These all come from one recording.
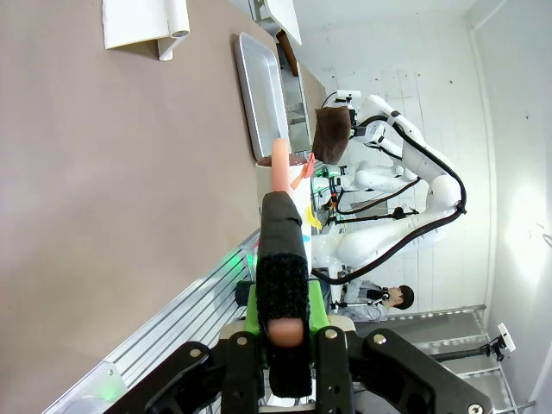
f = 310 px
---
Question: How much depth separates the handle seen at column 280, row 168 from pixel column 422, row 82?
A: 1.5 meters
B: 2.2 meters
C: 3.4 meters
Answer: C

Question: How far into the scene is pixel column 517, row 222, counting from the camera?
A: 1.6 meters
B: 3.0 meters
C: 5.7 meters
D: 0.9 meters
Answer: B

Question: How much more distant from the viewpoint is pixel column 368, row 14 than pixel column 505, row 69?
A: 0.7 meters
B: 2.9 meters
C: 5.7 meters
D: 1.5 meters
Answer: A

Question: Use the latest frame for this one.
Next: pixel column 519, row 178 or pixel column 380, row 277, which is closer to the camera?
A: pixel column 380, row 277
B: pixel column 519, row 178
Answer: B

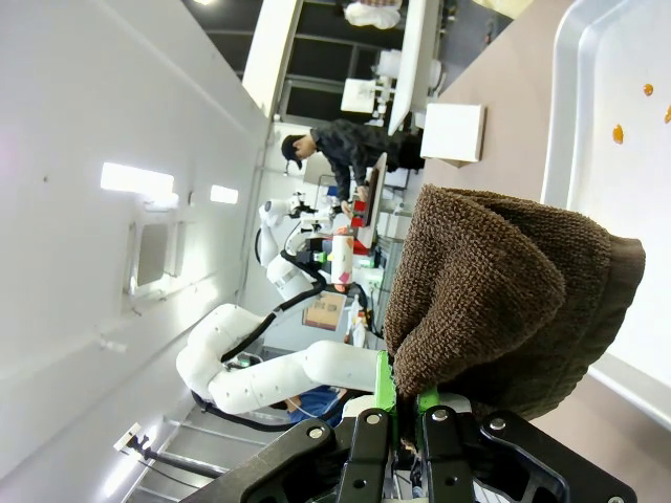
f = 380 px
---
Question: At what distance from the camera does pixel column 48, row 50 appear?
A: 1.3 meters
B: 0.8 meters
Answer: A

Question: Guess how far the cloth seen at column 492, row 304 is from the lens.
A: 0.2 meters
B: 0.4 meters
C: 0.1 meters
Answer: C

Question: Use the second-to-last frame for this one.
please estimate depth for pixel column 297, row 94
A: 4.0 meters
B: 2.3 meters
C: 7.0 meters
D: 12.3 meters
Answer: A

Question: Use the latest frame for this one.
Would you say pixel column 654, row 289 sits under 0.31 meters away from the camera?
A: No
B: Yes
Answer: B

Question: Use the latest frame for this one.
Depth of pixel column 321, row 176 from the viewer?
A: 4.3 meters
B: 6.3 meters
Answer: B

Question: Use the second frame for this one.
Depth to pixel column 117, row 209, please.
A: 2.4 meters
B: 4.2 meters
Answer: A

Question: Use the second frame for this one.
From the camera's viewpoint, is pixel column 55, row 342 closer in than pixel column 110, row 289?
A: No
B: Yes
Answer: B

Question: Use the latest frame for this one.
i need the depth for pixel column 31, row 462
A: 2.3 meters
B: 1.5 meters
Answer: B

